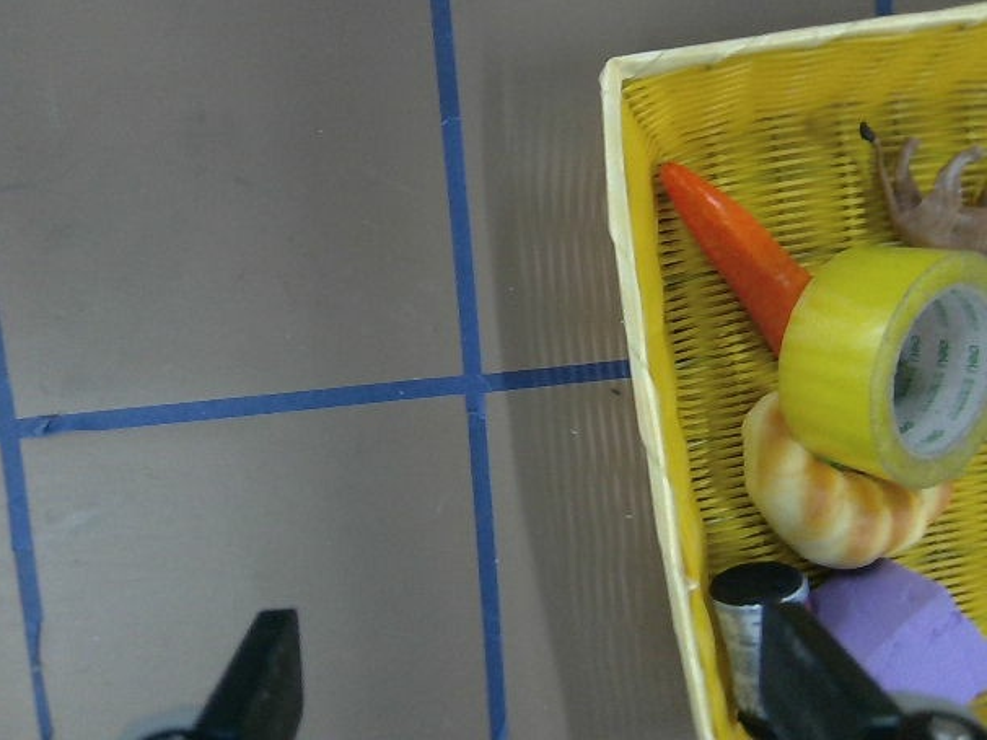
my fingertips and the tape at 883,380, less than 58 centimeters apart? Answer yes or no.
=> Yes.
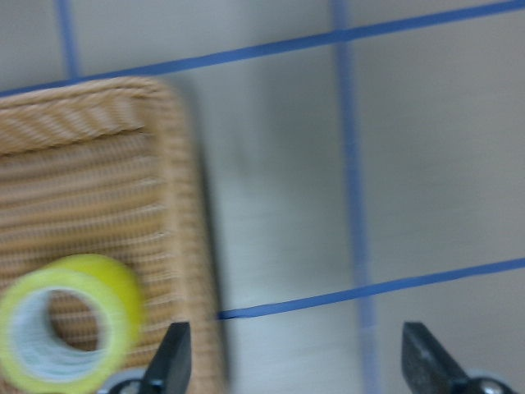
my fingertips and the tape at 38,363, less than 10 centimeters apart? Answer yes or no.
=> No.
